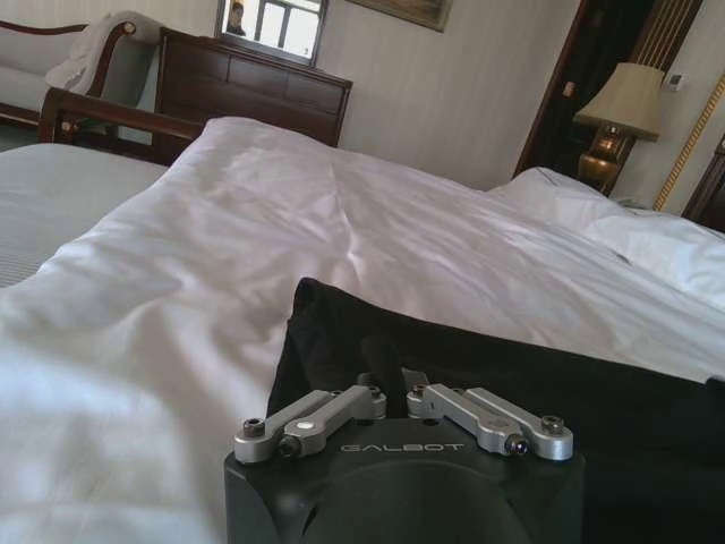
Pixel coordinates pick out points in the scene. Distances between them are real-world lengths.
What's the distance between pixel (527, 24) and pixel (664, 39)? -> 1.13 meters
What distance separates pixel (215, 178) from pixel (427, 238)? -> 0.38 meters
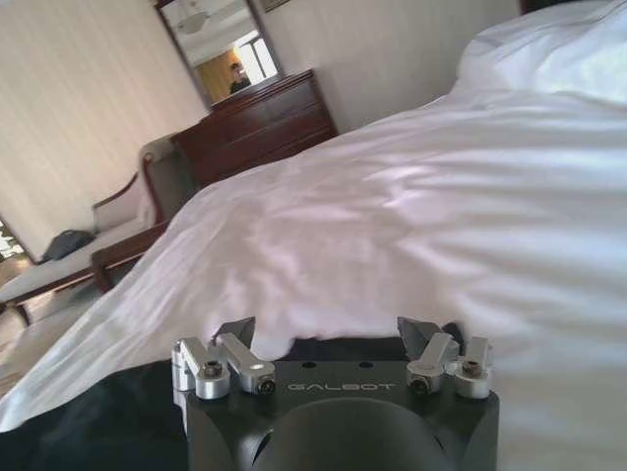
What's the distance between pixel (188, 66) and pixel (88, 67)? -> 0.86 meters
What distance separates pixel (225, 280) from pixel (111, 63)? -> 3.27 meters
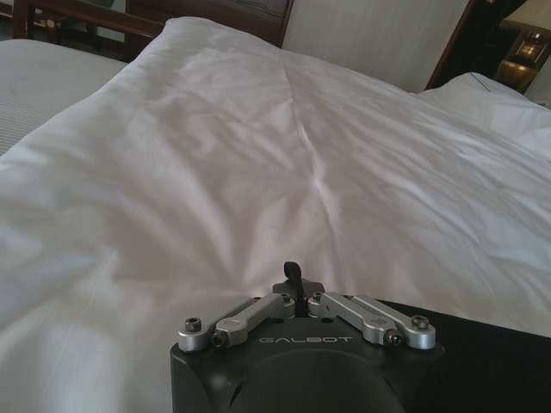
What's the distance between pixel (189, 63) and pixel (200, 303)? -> 0.65 meters
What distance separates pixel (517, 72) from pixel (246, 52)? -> 1.93 meters
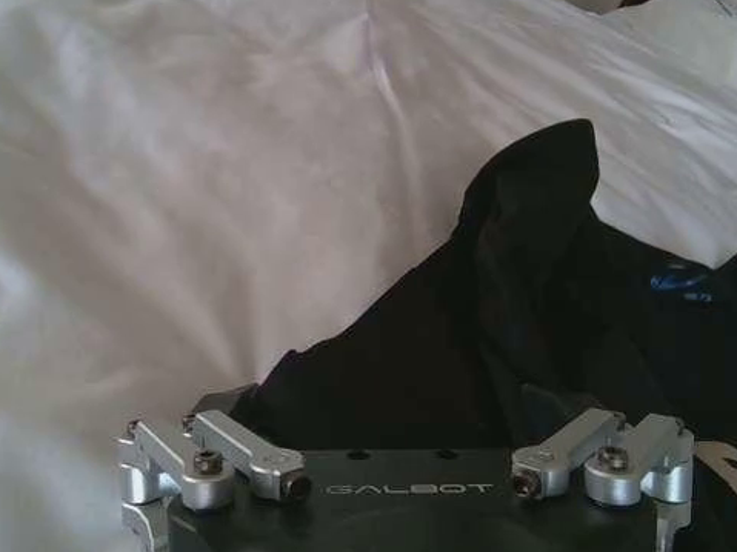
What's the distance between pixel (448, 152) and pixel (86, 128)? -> 0.22 meters
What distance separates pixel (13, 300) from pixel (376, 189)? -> 0.19 meters
